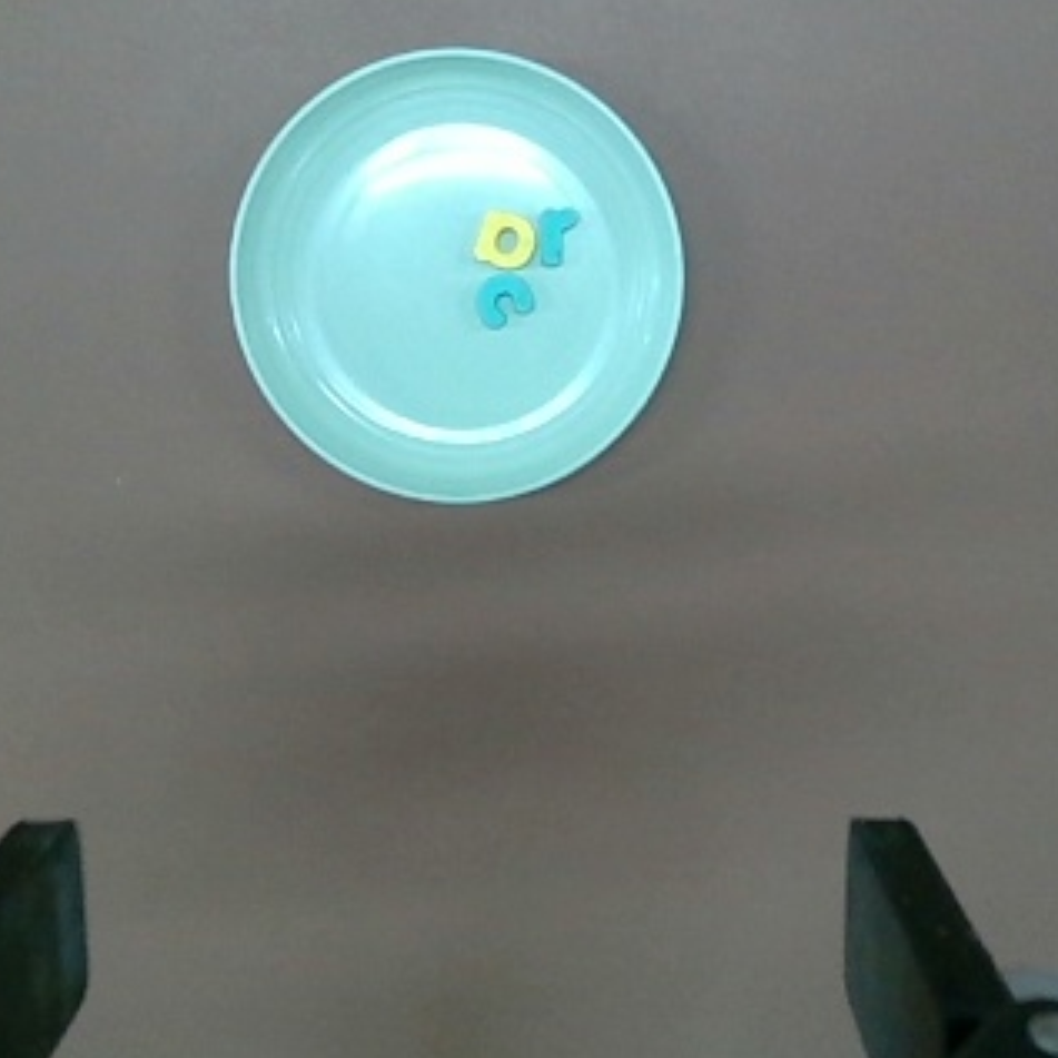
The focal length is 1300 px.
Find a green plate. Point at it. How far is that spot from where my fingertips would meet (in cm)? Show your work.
Where the fingertips would meet: pixel (469, 847), depth ≈ 16.4 cm
Green plate: pixel (455, 251), depth ≈ 58.4 cm
Forward = object depth - fingertip depth = 58.4 - 16.4 = 42.0 cm
Right of the fingertips ≈ -3.3 cm
Down from the fingertips ≈ -11.0 cm
Straight-line distance = √(forward² + right² + down²) = √(42.0² + (-3.3)² + (-11.0)²) = 43.5 cm
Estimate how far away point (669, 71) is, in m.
0.58
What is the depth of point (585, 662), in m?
0.61
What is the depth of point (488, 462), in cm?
58.9
